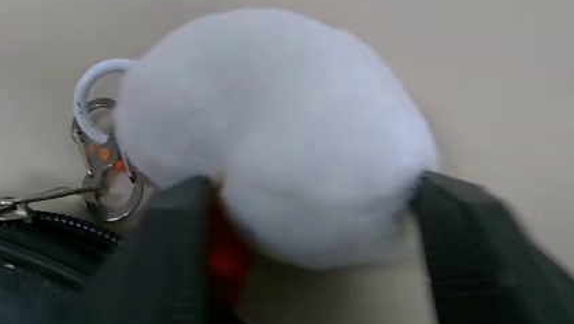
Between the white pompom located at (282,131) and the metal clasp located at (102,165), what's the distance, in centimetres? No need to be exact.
The white pompom located at (282,131) and the metal clasp located at (102,165) sit about 5 centimetres from each other.
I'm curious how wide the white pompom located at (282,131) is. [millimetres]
The white pompom located at (282,131) is roughly 57 millimetres across.
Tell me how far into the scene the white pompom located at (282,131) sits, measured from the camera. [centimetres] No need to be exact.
The camera is separated from the white pompom located at (282,131) by 9 centimetres.
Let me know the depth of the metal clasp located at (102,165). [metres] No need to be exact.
From the viewpoint of this photo, the metal clasp located at (102,165) is 0.12 metres away.
